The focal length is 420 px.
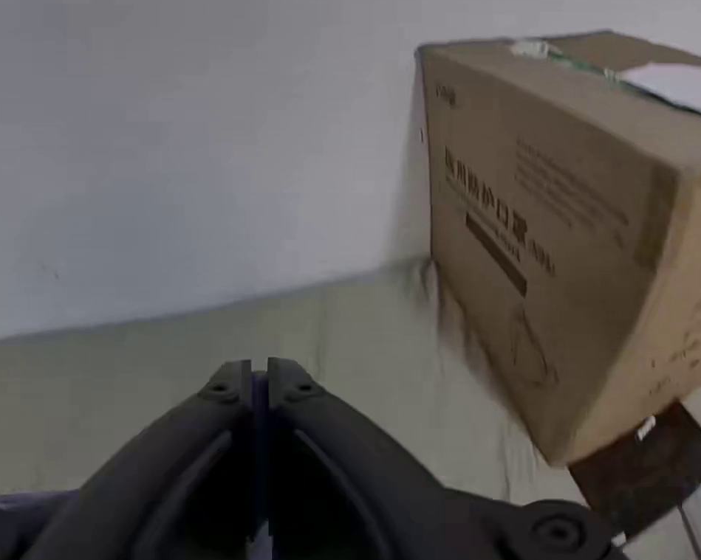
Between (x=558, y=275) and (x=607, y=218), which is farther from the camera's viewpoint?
(x=558, y=275)

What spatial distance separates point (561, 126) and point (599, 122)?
0.061m

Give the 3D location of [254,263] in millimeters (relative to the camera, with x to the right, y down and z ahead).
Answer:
(-215, -35, 933)

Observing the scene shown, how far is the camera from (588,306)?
46.4 cm

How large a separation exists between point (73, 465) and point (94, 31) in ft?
2.655

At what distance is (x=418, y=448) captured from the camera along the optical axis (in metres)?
0.652

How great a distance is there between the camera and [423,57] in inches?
28.37

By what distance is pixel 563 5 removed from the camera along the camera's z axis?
72.9 cm

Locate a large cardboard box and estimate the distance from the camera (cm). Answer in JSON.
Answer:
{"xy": [620, 239], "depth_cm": 38.4}

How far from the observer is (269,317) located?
91.8 cm

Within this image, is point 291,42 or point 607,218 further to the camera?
point 291,42

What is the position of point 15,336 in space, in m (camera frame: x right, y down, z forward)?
(-0.877, 0.200, 0.885)

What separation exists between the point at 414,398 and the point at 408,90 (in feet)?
1.900

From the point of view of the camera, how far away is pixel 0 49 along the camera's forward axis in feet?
1.643

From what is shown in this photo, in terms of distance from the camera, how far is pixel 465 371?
2.497 ft

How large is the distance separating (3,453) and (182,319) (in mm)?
516

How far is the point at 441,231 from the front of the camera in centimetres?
91.4
